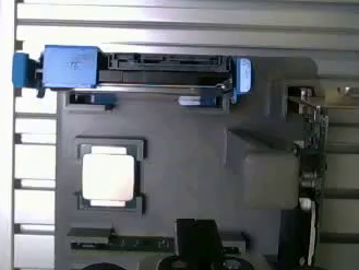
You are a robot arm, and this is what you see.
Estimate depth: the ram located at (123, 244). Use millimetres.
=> 361
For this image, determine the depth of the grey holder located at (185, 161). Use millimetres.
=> 364
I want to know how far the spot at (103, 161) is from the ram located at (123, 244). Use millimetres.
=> 72
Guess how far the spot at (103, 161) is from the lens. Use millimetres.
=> 349
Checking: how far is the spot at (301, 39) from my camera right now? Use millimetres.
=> 364
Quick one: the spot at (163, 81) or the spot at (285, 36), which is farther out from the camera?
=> spot at (285, 36)
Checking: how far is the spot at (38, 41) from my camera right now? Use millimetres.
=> 360
